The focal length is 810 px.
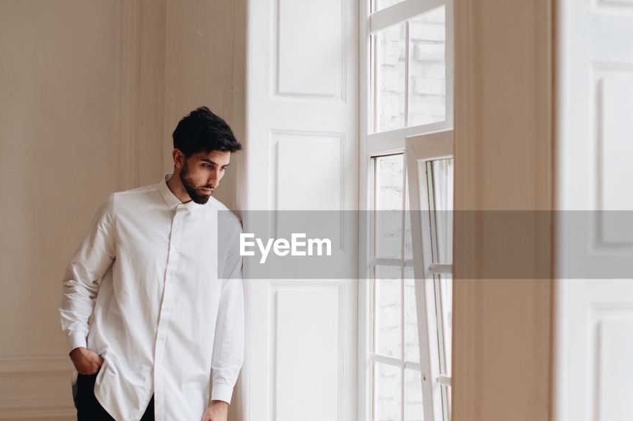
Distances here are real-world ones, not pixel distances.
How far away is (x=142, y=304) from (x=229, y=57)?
3.83ft

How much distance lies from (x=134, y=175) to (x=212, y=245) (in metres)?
1.42

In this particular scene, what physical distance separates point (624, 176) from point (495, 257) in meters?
0.39

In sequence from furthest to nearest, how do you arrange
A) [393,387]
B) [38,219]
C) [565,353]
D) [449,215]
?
[38,219]
[393,387]
[449,215]
[565,353]

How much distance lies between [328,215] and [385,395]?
30.0 inches

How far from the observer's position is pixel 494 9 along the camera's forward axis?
7.10 feet

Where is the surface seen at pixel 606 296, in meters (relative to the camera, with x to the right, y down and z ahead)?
(0.72, 0.21, 1.97)

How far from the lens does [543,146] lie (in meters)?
1.99

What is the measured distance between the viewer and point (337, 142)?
3.35 meters

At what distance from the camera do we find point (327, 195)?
131 inches

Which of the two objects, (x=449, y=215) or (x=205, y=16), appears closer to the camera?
(x=449, y=215)

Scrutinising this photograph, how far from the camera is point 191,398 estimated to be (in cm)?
280

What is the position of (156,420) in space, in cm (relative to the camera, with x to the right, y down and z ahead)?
(-54, 71, 272)

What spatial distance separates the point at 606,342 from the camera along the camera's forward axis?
1970 millimetres

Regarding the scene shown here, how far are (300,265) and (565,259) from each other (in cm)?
149

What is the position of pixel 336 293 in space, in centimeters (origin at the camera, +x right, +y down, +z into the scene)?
(8, 34, 331)

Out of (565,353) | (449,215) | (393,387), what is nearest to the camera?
(565,353)

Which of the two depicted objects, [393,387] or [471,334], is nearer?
[471,334]

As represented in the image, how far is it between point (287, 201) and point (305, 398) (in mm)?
795

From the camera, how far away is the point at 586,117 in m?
1.98

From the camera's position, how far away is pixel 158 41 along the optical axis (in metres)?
4.21

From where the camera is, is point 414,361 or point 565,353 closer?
point 565,353

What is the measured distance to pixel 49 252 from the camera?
4078mm
